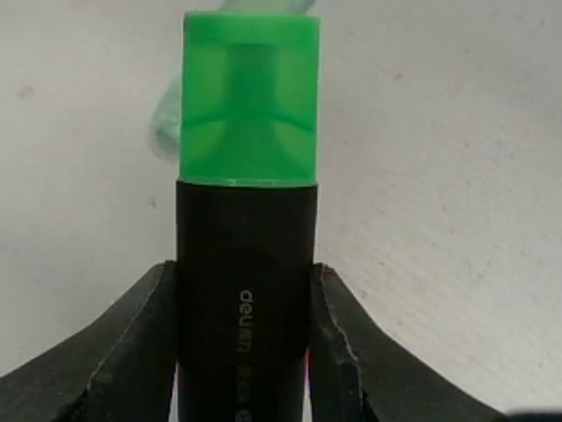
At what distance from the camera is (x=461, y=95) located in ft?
0.85

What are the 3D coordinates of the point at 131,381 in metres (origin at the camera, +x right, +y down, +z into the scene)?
(-0.020, 0.022, 0.094)

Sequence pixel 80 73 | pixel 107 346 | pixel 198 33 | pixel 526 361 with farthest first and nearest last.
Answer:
1. pixel 80 73
2. pixel 526 361
3. pixel 198 33
4. pixel 107 346

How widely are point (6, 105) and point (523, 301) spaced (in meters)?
0.20

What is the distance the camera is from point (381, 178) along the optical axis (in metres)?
0.25

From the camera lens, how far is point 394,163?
253 mm

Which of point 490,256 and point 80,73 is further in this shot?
point 80,73

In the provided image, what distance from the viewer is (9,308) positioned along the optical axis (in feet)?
0.81

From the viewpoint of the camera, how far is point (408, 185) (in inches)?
9.87

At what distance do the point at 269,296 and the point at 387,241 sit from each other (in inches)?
4.57

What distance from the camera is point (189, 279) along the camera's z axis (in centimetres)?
13.8

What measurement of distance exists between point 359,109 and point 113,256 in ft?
0.34

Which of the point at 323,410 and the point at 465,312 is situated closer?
the point at 323,410

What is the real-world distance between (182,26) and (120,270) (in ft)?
0.31

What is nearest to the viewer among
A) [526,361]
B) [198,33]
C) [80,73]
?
[198,33]

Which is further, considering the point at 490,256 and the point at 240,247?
the point at 490,256

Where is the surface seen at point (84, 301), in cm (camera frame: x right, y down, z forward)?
(-6.8, 3.1, 24.5)

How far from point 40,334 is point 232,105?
5.73 inches

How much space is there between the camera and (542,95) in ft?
0.84

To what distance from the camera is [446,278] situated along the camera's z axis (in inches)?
9.54

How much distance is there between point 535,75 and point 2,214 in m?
0.20

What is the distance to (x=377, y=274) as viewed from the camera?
244 mm

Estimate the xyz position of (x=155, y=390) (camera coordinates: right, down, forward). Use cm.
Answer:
(-2.0, 2.8, 11.1)
